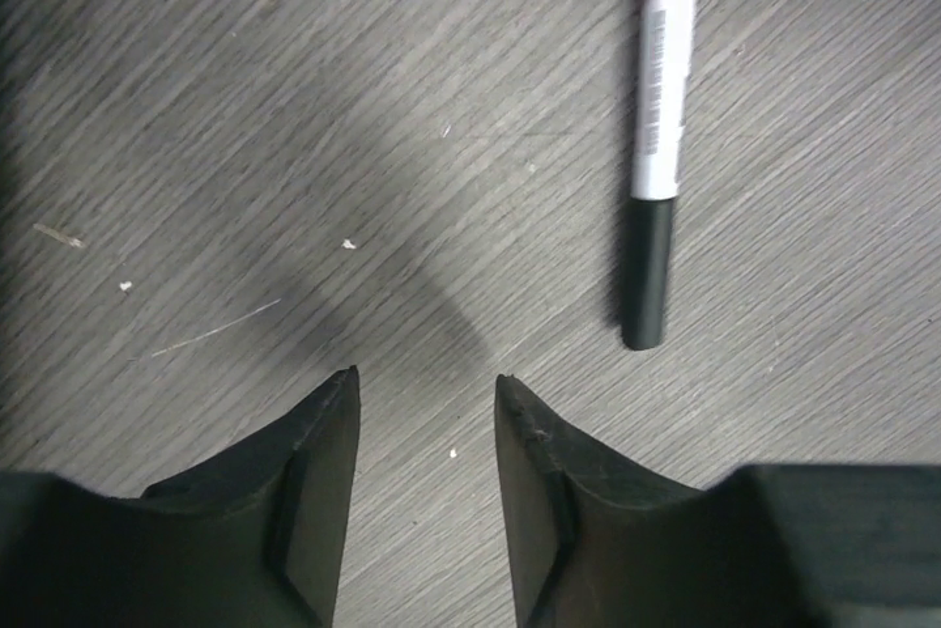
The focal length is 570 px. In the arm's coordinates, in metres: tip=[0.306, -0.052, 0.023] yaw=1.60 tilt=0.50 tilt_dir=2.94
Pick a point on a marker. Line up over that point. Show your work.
Marker: at (668, 81)
Going straight down, the gripper lands at: (420, 365)
Error right in the image ≈ 0.058 m
Error up in the image ≈ 0.074 m
Image right, in the arm's axes = (cos(yaw), sin(yaw)) = (cos(1.60), sin(1.60)) = (-0.029, 1.000)
Image up, in the arm's axes = (-sin(yaw), cos(yaw)) = (-1.000, -0.029)
Move = error right * image right + error up * image up = 0.058 * (-0.029, 1.000) + 0.074 * (-1.000, -0.029) = (-0.076, 0.056) m
Goal = tip + move = (0.306, -0.052) + (-0.076, 0.056) = (0.230, 0.004) m
Distance to move = sqrt((-0.076)^2 + 0.056^2) = 0.094 m
Already lined up (within 0.02 m)? 0.094 >= 0.02, so no
